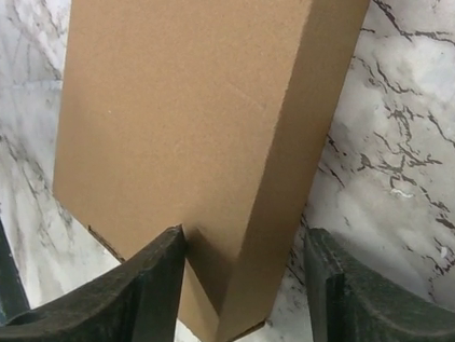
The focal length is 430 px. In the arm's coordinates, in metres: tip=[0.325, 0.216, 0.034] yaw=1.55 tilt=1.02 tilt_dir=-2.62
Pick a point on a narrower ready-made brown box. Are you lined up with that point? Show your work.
Narrower ready-made brown box: pixel (215, 30)
Where the gripper would land if lowered straight down: (244, 235)
Offset right in the image: about 0.002 m
Offset up in the image: about 0.067 m
Image right, in the arm's axes = (cos(yaw), sin(yaw)) = (cos(1.55), sin(1.55)) = (0.021, 1.000)
Image up, in the arm's axes = (-sin(yaw), cos(yaw)) = (-1.000, 0.021)
Move = offset right * image right + offset up * image up = 0.002 * (0.021, 1.000) + 0.067 * (-1.000, 0.021) = (-0.067, 0.003) m
Goal = tip + move = (0.325, 0.216) + (-0.067, 0.003) = (0.258, 0.219) m
Distance to move = sqrt((-0.067)^2 + 0.003^2) = 0.067 m
Lined up (within 0.02 m)? 0.067 >= 0.02, so no
